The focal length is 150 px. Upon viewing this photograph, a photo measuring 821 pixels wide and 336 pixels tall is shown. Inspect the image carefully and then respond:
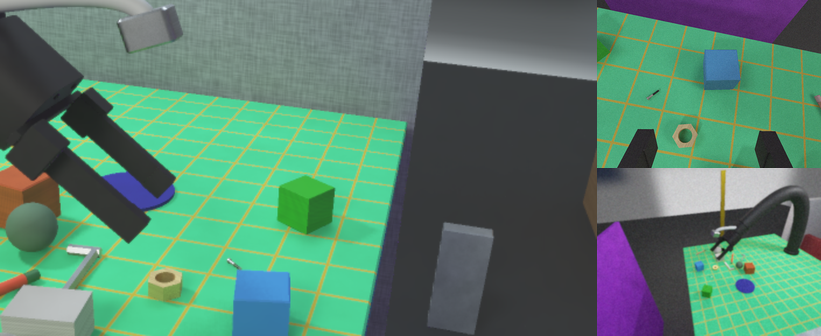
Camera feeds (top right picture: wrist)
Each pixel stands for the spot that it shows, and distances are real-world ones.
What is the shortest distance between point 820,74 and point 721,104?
0.543ft

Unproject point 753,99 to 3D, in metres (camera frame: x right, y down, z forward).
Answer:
(0.063, 0.021, 0.215)

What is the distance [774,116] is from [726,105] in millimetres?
67

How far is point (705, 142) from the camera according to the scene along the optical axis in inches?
7.50

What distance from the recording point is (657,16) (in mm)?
737

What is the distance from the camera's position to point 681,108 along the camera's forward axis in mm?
201

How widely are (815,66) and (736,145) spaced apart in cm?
17.7

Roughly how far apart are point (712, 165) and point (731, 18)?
2.063ft

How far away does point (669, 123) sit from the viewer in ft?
0.636

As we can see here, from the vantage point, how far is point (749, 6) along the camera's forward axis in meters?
0.600

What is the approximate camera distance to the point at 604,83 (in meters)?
0.203

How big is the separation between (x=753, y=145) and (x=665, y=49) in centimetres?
18.1

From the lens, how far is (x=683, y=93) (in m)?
0.208

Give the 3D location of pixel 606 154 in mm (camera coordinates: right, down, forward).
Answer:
(-118, 82, 176)

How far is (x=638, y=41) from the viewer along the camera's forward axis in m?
0.228

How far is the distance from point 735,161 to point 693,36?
18.6 centimetres

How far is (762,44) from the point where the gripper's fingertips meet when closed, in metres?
0.192

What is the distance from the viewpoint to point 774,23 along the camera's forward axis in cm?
65.8

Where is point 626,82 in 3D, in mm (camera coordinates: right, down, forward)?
(-111, -3, 206)
